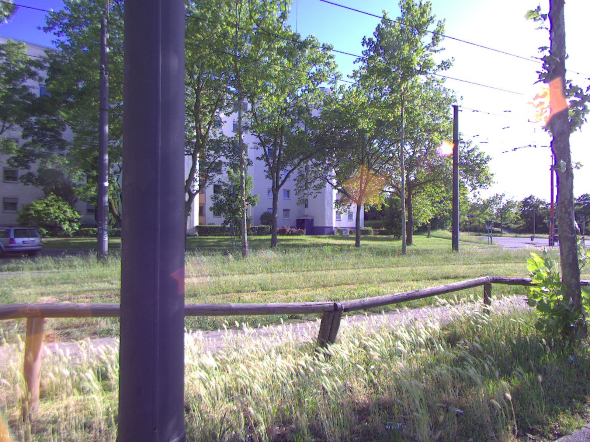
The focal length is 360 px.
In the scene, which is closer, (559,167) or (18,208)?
(559,167)

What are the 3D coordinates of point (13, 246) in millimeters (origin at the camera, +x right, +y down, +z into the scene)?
(-13421, 1202, 17392)

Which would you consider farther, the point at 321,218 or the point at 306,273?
the point at 321,218

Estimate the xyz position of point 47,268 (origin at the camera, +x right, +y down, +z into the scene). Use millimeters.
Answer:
(-6413, 1200, 9454)

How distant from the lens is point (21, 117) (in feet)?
84.5

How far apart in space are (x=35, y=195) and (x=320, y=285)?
38.4m

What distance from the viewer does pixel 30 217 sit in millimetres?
35922

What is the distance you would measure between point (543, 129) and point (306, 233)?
1541 inches

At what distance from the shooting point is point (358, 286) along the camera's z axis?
827 centimetres

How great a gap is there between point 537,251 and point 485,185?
32.3 m

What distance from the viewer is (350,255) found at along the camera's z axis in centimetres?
1446

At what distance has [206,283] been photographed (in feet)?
27.0

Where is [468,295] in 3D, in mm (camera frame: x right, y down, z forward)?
(3568, 1478, 7433)

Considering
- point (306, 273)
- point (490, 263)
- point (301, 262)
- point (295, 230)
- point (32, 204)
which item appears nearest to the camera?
point (306, 273)

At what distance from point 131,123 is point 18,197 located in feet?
139

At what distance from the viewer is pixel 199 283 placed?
8116 mm

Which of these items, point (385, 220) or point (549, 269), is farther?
point (385, 220)

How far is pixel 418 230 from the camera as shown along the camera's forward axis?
63.3 meters

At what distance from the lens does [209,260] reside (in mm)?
11775

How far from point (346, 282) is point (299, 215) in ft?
146

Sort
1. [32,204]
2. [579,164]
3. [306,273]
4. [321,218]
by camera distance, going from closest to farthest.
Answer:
1. [579,164]
2. [306,273]
3. [32,204]
4. [321,218]

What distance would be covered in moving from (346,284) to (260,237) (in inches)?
1082

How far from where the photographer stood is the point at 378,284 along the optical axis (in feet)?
28.0
